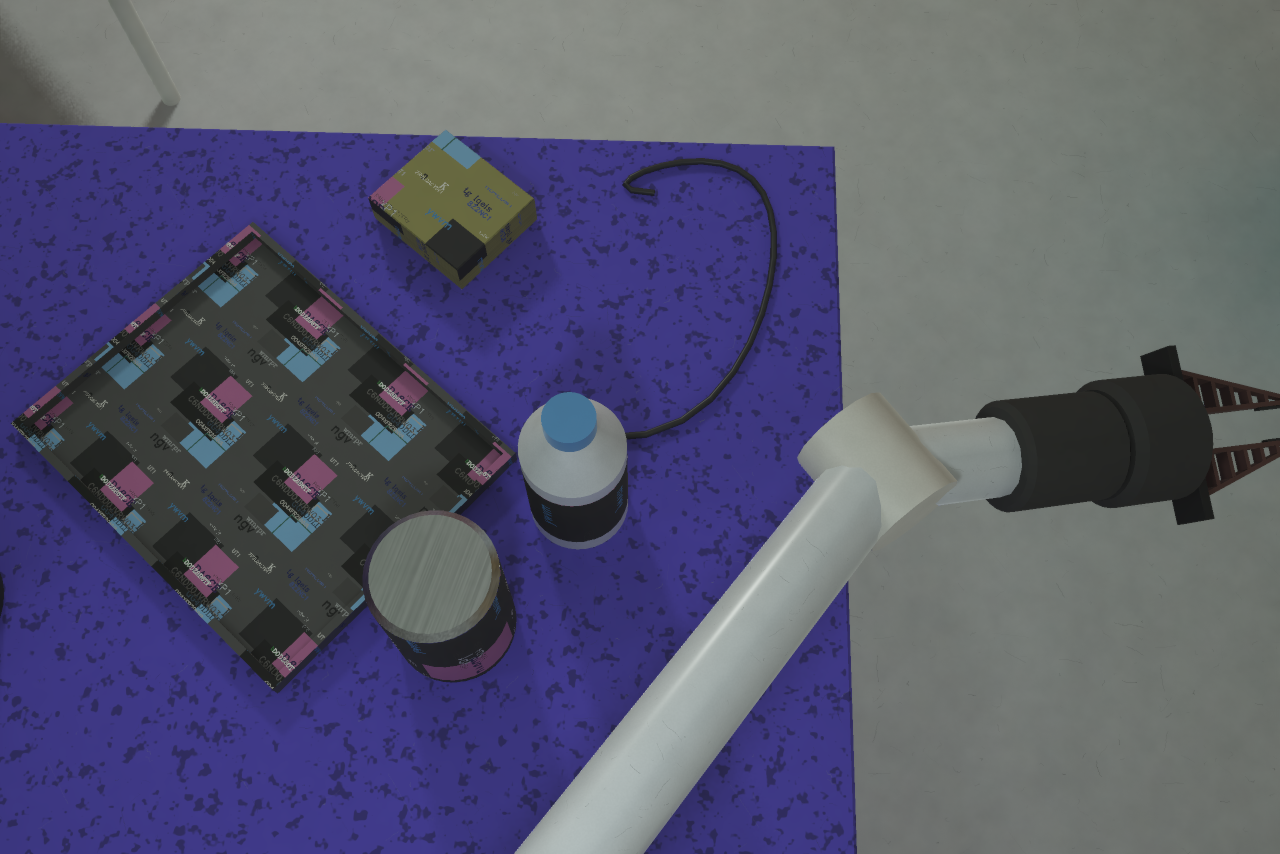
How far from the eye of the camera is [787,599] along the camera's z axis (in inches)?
22.22

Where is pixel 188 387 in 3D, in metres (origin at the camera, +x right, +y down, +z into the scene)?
(-0.298, -0.026, 0.845)

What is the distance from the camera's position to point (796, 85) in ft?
6.589

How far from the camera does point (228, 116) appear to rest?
1983 millimetres

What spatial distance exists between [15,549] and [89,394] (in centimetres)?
11.0

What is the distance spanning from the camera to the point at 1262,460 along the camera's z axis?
70.0 cm

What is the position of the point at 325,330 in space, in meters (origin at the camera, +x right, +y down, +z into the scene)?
(-0.211, -0.065, 0.862)

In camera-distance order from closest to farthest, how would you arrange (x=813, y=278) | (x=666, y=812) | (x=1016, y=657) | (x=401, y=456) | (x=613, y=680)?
(x=666, y=812) → (x=613, y=680) → (x=401, y=456) → (x=813, y=278) → (x=1016, y=657)

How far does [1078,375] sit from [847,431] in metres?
1.317

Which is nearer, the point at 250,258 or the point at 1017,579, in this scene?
the point at 250,258

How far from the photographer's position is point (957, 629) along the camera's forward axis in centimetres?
167.3

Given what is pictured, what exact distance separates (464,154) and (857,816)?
1040mm

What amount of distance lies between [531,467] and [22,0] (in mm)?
1792

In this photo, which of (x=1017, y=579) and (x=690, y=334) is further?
(x=1017, y=579)

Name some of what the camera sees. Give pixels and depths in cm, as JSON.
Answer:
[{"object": "box", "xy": [453, 208], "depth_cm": 87.1}, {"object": "tray", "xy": [260, 448], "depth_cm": 82.9}]

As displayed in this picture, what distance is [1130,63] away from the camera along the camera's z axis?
2026mm

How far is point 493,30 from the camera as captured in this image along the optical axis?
2049 mm

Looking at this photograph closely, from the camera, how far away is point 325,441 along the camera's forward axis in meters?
0.831
